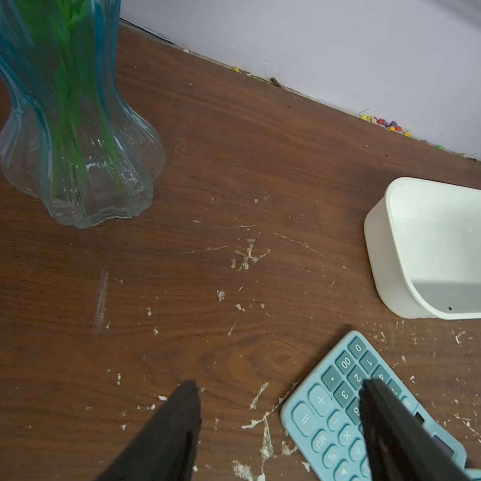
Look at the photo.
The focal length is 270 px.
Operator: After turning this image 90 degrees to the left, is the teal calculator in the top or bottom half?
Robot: top
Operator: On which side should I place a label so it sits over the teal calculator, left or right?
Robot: right
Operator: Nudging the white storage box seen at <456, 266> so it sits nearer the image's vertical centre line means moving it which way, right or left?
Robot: left
